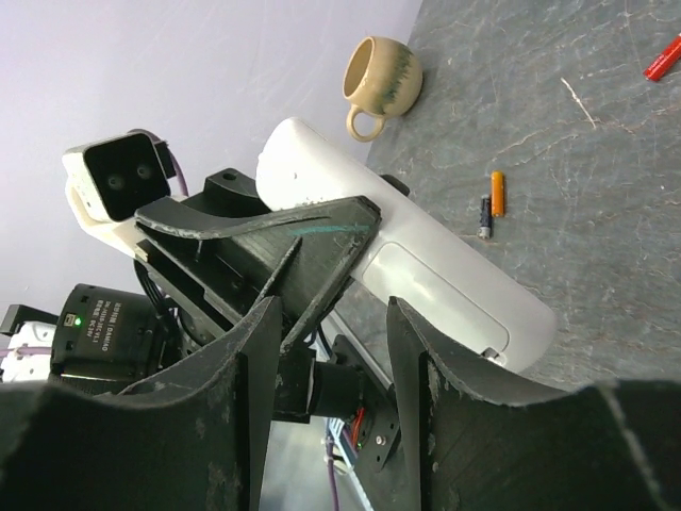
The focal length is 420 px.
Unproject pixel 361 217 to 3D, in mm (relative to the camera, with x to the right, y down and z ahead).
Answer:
(8, -14, 155)

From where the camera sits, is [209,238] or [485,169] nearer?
[209,238]

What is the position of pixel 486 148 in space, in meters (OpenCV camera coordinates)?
(0.149, -0.108, 0.417)

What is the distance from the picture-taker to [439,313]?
163 millimetres

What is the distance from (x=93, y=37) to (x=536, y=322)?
0.668 metres

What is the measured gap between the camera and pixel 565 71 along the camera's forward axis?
0.349m

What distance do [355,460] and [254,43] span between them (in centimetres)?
60.2

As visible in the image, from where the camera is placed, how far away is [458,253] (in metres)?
0.162

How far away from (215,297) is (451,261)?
0.356 ft

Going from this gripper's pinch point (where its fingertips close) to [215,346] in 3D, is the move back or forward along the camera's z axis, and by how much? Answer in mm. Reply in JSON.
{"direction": "back", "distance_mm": 50}

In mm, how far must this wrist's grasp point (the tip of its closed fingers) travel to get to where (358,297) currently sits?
441

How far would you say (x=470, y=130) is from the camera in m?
0.448

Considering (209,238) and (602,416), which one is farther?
(209,238)

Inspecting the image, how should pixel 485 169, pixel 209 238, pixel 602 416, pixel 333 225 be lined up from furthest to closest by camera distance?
1. pixel 485 169
2. pixel 209 238
3. pixel 333 225
4. pixel 602 416

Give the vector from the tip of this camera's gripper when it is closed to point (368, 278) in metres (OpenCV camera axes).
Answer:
(0.015, -0.009, 0.025)

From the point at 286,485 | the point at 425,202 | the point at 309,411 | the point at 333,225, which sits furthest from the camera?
the point at 286,485

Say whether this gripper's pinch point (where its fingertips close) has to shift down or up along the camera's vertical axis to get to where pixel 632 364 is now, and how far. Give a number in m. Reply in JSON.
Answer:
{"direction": "down", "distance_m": 0.047}

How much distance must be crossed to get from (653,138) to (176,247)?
0.302 meters

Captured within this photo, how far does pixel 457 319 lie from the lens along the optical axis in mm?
160

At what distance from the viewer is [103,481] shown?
0.042 metres

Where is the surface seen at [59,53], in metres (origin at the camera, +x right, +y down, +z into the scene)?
(-0.382, -0.276, 0.562)

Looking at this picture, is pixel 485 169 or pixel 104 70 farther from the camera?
pixel 104 70

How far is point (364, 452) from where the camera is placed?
1.519 feet

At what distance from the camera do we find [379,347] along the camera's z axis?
0.507 metres

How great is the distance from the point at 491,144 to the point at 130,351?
364 mm

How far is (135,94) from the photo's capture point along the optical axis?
1.983 ft

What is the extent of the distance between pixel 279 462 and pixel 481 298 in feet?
2.102
